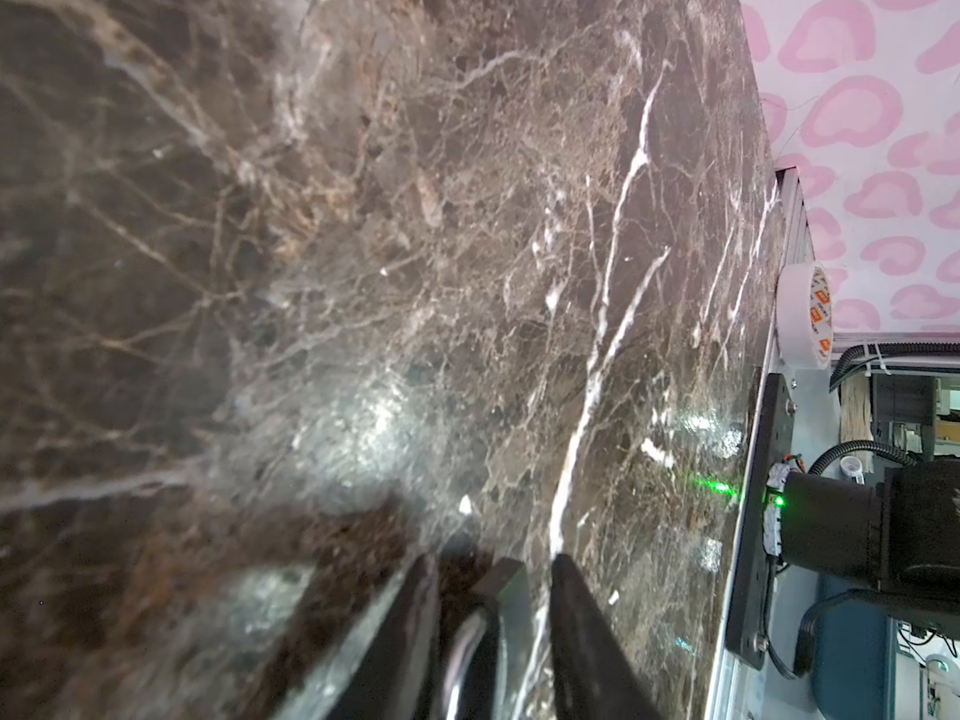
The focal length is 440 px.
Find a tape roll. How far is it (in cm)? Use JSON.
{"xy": [806, 327], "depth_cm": 37.3}
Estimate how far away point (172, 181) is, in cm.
7.1
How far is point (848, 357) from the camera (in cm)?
58.3
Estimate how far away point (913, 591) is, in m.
0.256
